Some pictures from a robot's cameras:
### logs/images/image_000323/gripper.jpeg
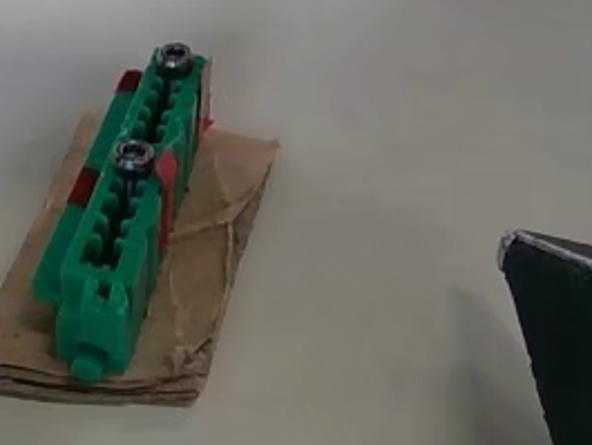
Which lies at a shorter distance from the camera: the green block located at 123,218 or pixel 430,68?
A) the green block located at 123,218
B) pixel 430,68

A)

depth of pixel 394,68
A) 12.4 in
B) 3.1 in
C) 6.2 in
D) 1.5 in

C)

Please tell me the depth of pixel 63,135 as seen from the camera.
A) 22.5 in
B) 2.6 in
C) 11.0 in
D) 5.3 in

D)

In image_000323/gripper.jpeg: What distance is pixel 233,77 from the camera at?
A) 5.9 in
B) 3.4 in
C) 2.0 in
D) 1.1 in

A)

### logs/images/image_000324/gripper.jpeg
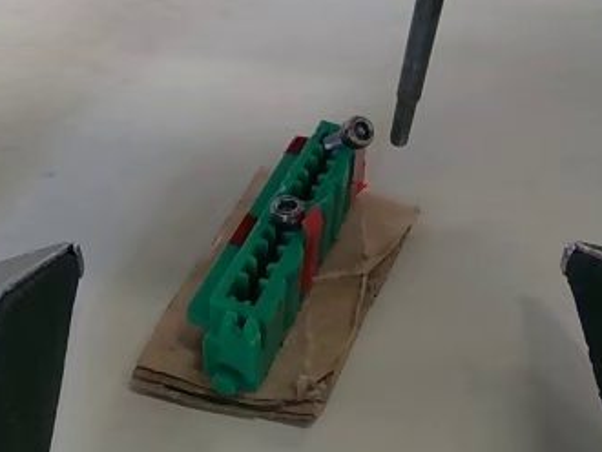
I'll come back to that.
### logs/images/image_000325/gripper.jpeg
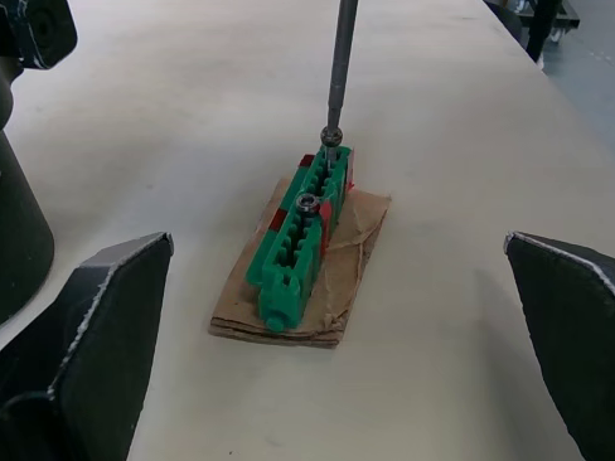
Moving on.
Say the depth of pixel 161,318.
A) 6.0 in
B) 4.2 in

B)

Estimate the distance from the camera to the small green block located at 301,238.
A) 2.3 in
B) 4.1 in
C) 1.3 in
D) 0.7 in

B)

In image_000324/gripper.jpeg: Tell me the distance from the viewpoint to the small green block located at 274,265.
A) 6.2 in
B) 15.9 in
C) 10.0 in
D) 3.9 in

D)

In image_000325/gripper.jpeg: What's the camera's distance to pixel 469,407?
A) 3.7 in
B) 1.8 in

A)

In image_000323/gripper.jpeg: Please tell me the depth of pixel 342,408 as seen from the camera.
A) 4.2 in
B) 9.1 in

A)

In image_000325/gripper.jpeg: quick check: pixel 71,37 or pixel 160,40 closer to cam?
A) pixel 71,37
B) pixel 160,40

A)

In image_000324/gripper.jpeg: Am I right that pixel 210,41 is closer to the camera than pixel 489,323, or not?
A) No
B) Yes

A)

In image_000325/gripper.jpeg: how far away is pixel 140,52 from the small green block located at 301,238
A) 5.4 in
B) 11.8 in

A)

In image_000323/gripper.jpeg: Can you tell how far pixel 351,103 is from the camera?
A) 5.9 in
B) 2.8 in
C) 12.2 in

A)

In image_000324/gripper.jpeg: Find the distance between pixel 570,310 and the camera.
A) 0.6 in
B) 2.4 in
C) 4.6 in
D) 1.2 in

C)

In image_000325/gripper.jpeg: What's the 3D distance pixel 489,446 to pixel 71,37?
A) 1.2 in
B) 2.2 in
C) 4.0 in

C)

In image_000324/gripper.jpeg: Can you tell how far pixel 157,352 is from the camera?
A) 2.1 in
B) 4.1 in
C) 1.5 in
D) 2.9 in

B)

